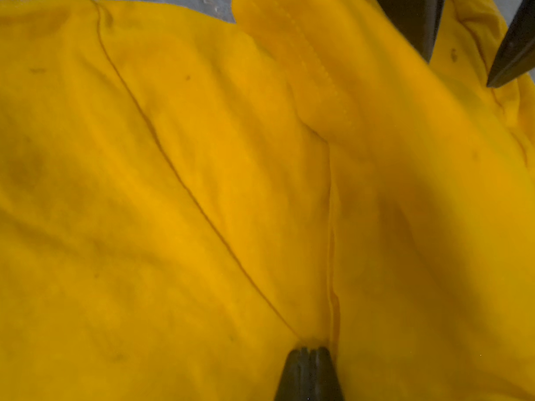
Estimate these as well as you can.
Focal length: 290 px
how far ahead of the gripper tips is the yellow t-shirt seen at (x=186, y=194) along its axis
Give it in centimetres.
2.9 centimeters
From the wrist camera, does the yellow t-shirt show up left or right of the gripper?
left
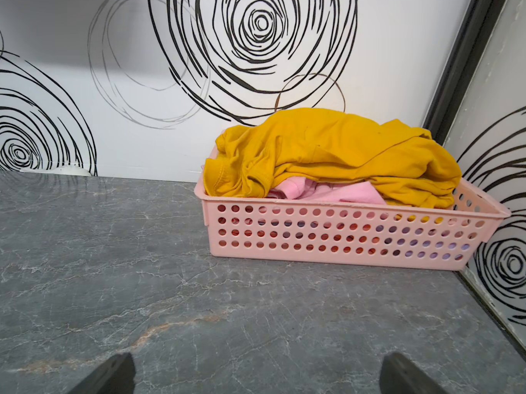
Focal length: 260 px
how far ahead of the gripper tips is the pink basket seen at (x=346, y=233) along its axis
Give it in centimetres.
19.4 centimeters
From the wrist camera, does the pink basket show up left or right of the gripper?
right
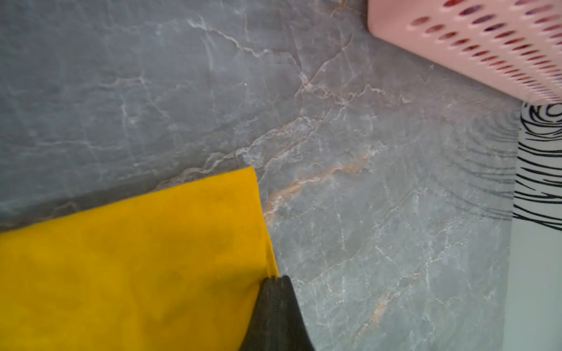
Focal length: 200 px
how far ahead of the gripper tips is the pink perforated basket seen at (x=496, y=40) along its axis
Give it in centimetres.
8.0 centimeters
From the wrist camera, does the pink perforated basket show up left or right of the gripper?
right
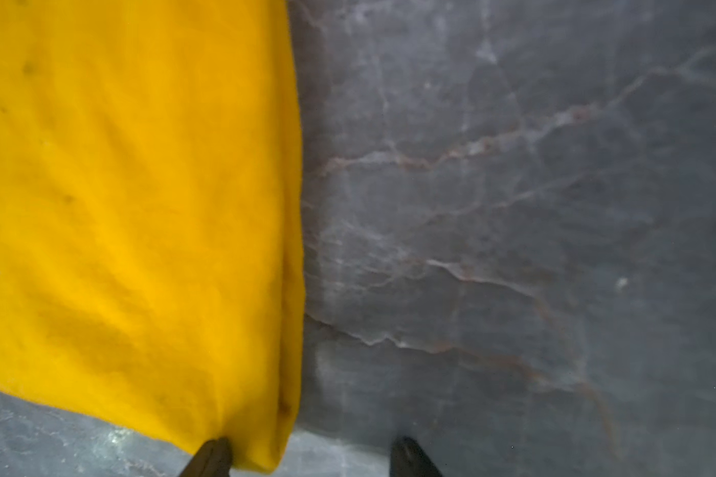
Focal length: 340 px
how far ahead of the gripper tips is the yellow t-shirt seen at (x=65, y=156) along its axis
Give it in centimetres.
2.9 centimeters
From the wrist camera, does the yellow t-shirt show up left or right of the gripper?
left
